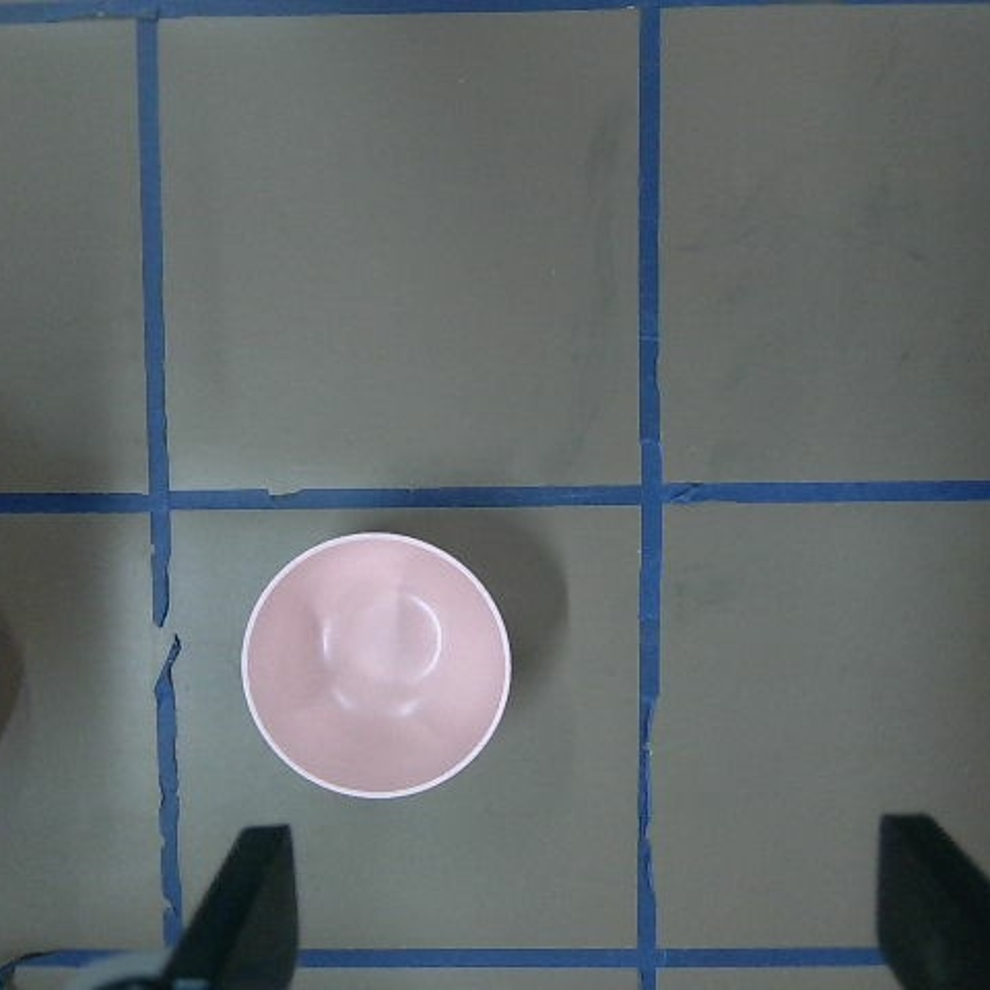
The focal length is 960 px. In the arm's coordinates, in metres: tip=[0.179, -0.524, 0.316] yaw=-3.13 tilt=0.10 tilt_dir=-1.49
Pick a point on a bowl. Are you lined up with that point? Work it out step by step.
Bowl: at (376, 665)
Spot straight below the gripper: (545, 610)
Error right in the image ≈ -0.084 m
Error up in the image ≈ -0.025 m
Image right, in the arm's axes = (cos(yaw), sin(yaw)) = (cos(-3.13), sin(-3.13)) = (-1.000, -0.012)
Image up, in the arm's axes = (-sin(yaw), cos(yaw)) = (0.012, -1.000)
Move = error right · image right + error up · image up = -0.084 · (-1.000, -0.012) + (-0.025) · (0.012, -1.000) = (0.084, 0.026) m
Target = tip + move = (0.179, -0.524) + (0.084, 0.026) = (0.263, -0.498) m
Distance to move = √(0.084² + 0.026²) = 0.088 m
Lined up (within 0.02 m)? 0.088 ≥ 0.02, so no
